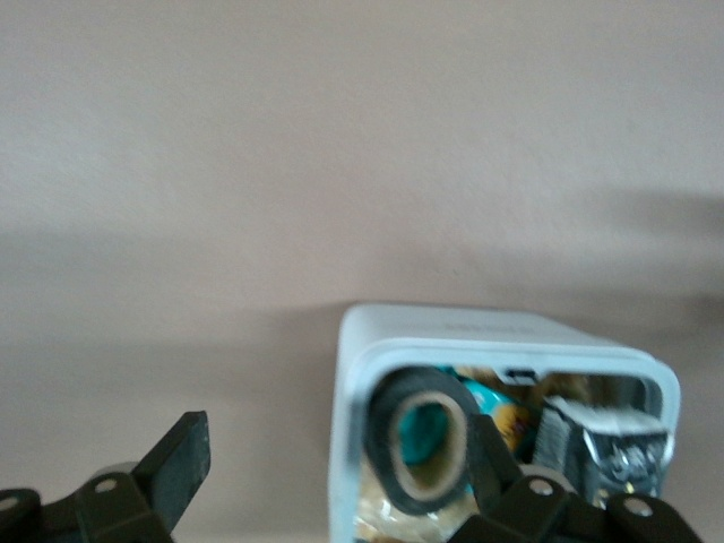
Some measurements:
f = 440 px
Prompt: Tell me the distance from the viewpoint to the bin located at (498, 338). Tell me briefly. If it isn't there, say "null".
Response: 19 centimetres.

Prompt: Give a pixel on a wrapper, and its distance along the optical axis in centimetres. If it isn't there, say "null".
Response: (588, 436), 17 centimetres

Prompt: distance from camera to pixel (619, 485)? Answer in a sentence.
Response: I'd estimate 17 centimetres.

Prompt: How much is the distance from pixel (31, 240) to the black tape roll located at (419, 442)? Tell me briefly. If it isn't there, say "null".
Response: Straight line: 26 centimetres.

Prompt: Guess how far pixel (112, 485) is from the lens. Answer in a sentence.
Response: It's about 10 centimetres away.

